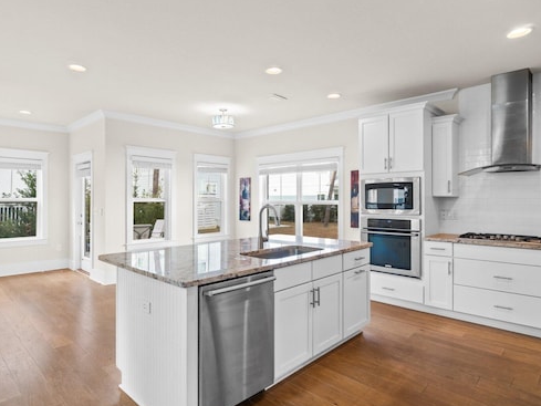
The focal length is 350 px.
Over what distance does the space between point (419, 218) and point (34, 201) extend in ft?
20.9

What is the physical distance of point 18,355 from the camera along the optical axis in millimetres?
2901

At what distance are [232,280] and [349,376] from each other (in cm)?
132

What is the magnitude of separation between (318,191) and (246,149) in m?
1.92

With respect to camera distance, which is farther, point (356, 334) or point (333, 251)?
point (356, 334)

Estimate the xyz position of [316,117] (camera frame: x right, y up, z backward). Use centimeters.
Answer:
(76, 142, -575)

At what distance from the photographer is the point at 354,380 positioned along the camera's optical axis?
8.63ft

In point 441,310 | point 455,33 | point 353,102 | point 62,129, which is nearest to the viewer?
point 455,33

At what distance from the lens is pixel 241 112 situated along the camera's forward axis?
5.37 m

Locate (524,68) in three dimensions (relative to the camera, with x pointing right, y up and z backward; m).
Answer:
(2.62, 1.40, -3.63)

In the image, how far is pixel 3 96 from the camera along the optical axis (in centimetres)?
443

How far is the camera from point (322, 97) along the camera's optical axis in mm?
4640

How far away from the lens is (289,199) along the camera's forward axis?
6285 mm

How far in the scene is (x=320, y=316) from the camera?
9.24 ft

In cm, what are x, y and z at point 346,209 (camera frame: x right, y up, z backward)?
(118, -10, -545)

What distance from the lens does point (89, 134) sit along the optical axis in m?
5.70

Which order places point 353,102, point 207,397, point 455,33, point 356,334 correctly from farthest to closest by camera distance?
point 353,102 → point 356,334 → point 455,33 → point 207,397

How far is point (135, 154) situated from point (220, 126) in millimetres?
1616

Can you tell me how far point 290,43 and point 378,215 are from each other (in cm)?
248

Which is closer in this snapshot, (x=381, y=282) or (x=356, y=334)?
(x=356, y=334)

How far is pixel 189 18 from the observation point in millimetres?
2546

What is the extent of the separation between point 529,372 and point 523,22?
270cm

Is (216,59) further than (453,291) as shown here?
No
